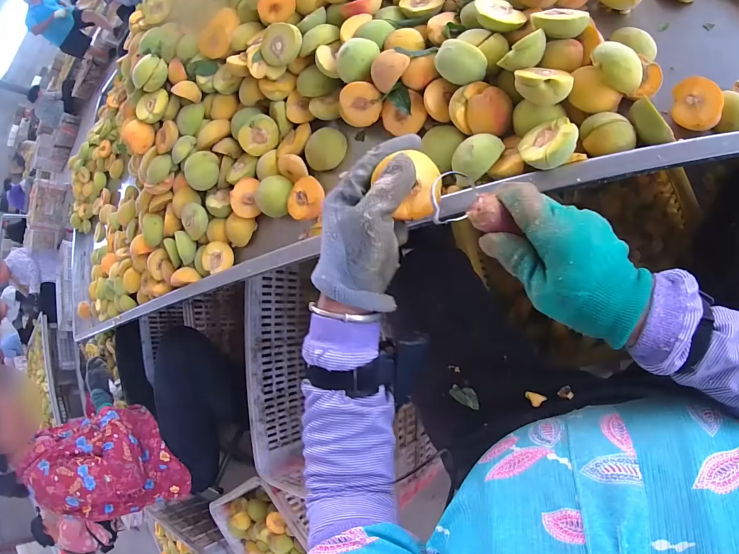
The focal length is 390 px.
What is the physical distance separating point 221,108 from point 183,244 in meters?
0.231

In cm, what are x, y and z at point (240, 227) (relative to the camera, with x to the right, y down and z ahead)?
(-20.6, -7.5, 58.5)

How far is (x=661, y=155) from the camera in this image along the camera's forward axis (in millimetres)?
261

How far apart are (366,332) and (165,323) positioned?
103.3 centimetres

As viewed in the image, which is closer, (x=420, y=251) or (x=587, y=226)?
(x=587, y=226)

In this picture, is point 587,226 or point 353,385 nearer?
point 587,226

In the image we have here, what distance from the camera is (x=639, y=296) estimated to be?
8.11 inches

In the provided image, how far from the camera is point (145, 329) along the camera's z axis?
1.027 meters

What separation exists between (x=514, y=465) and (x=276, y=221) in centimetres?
46.8

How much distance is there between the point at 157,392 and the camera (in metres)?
0.807

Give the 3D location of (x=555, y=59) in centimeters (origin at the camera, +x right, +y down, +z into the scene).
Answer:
(17.7, -22.8, 31.9)

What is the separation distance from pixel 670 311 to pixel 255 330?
28.60 inches

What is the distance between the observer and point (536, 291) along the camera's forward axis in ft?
0.784

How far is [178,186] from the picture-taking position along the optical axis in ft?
2.030

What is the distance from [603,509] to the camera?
16.7 cm

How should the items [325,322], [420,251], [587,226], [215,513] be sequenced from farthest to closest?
[215,513] → [420,251] → [325,322] → [587,226]

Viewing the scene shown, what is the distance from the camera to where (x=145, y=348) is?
3.319ft

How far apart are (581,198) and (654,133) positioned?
0.261 metres

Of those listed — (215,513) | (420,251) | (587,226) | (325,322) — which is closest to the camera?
(587,226)

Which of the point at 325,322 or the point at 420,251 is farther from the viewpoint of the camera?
the point at 420,251

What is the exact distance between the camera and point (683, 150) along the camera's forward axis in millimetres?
249

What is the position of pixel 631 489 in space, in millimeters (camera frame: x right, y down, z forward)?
(149, 132, 167)

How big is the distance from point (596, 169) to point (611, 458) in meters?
0.249
